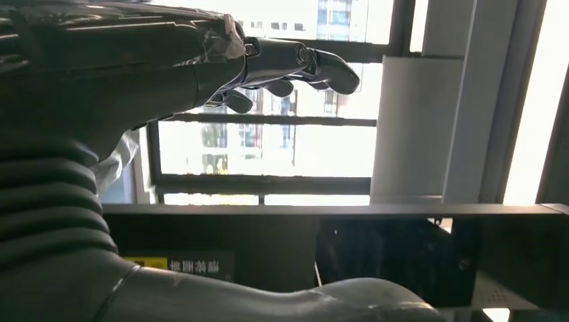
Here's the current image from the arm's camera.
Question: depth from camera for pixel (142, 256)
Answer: 0.36 m

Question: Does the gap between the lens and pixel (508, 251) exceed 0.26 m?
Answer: yes

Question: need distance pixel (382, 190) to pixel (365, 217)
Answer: 2.24 m

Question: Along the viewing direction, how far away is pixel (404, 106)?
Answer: 2.47 m

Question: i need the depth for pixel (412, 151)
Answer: 2.49 m

